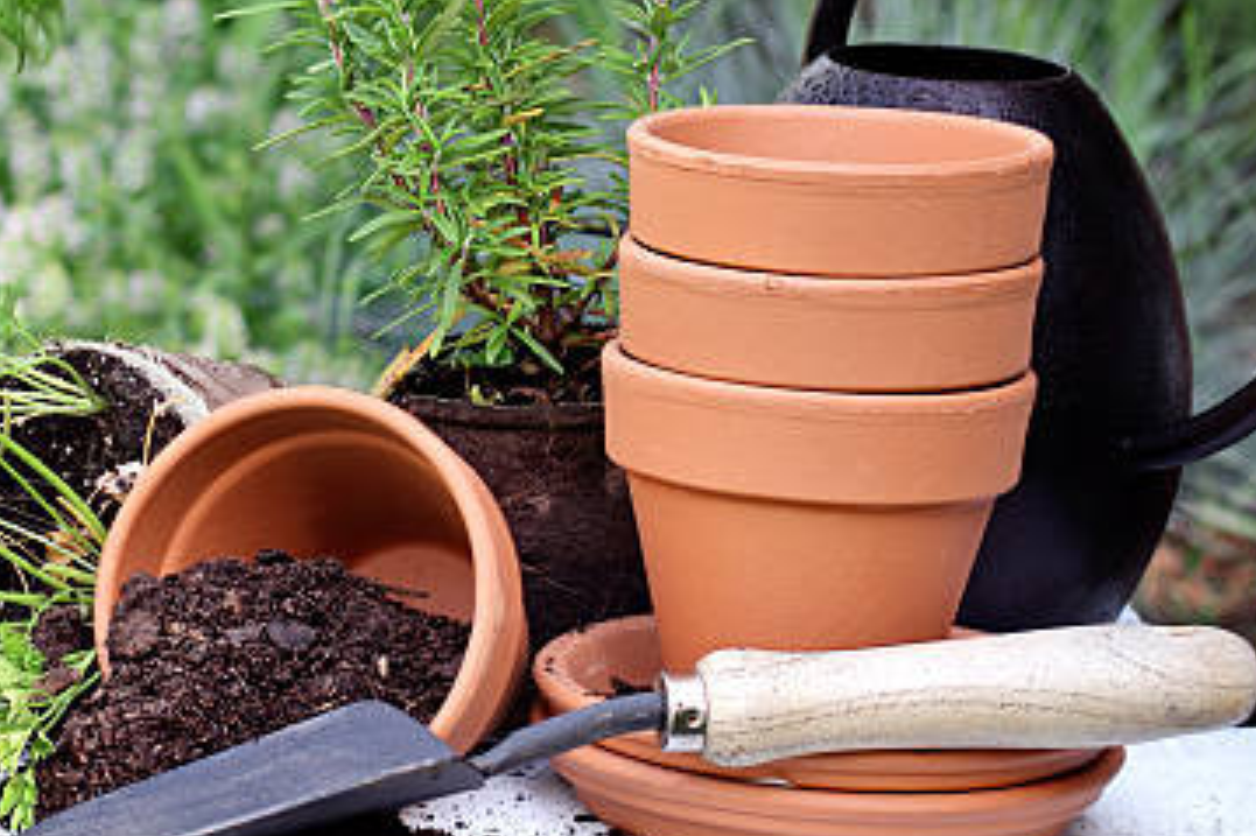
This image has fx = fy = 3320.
the rosemary sprig at x=470, y=15 depth from viewpoint: 32.0in
the spot at pixel x=92, y=494/the garden trowel farther from lens: the spot at pixel x=92, y=494
distance the rosemary sprig at x=470, y=15 to the round clay saucer at x=834, y=816: 8.5in
camera range to the spot at pixel x=886, y=505: 28.4in
